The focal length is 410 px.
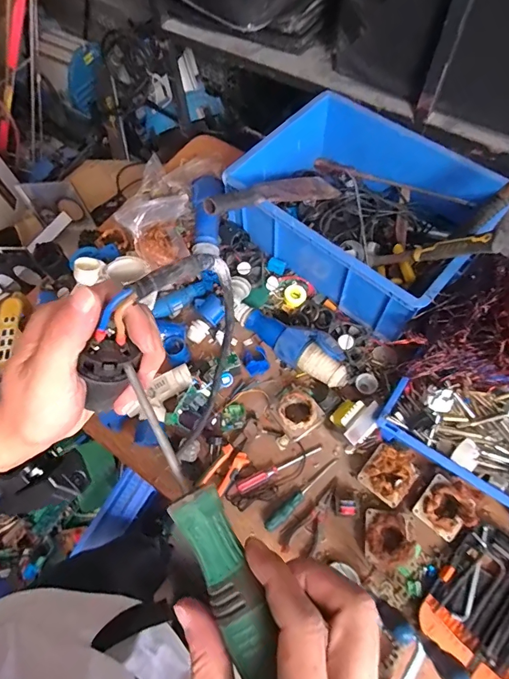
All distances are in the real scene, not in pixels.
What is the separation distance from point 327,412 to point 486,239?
0.403 m

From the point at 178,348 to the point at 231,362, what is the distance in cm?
11.8

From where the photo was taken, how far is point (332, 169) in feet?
3.466

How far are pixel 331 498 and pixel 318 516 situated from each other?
41 millimetres

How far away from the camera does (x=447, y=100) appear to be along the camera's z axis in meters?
0.862

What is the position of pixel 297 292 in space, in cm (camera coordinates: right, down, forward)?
(9.4, -10.1, 89.2)

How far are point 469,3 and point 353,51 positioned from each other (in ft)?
0.833

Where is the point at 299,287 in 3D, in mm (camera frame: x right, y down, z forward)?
(98, -113, 895)

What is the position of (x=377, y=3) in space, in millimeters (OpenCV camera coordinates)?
(249, -682, 839)

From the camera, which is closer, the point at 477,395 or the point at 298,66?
the point at 477,395

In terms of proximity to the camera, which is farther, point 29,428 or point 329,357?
point 329,357

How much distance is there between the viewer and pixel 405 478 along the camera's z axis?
707 mm

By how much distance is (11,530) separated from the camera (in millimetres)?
1210

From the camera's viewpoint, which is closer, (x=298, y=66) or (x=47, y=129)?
(x=298, y=66)

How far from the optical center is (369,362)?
0.841 meters

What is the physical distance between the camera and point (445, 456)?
681 mm

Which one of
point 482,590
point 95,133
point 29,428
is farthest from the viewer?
point 95,133

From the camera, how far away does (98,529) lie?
106.0cm

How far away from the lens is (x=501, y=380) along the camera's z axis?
70.8cm

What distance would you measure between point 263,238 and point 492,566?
761 millimetres

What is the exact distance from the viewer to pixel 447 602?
25.74 inches

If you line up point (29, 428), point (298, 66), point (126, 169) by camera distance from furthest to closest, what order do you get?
point (126, 169), point (298, 66), point (29, 428)

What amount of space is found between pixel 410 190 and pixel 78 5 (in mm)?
2011
